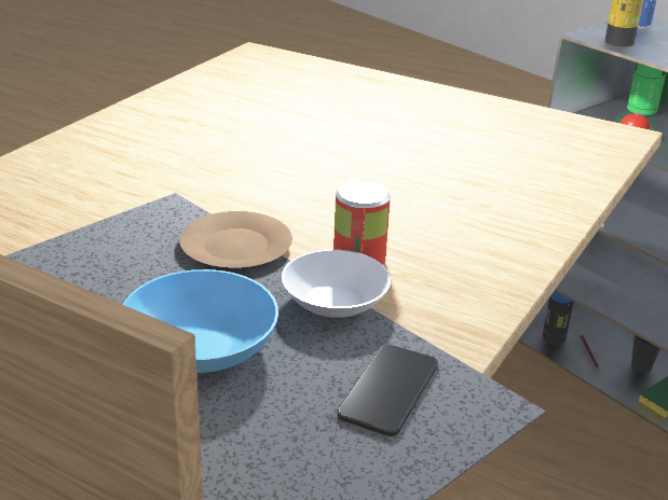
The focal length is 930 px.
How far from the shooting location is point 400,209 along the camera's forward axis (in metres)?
1.45

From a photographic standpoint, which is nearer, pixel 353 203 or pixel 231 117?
pixel 353 203

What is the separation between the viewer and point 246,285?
1166 millimetres

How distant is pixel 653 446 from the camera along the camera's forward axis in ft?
6.87

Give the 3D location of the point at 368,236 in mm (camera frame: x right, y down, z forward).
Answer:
(46, -18, 1250)

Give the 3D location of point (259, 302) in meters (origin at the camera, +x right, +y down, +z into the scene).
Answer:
(-0.092, 0.065, 1.152)

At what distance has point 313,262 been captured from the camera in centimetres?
124.8

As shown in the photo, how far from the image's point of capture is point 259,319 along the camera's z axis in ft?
3.74

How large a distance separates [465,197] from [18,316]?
1.04 m

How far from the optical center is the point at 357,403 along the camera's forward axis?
103.2cm

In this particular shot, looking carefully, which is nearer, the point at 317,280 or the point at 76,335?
the point at 76,335

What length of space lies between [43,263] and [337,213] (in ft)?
1.36

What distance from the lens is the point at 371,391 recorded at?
1051 millimetres

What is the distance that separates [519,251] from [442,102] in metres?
0.57

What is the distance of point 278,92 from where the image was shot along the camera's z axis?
1.86m

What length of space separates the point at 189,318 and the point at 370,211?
277mm

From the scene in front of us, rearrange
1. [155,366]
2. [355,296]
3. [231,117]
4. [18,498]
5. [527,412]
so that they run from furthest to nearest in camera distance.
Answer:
[231,117]
[355,296]
[527,412]
[18,498]
[155,366]
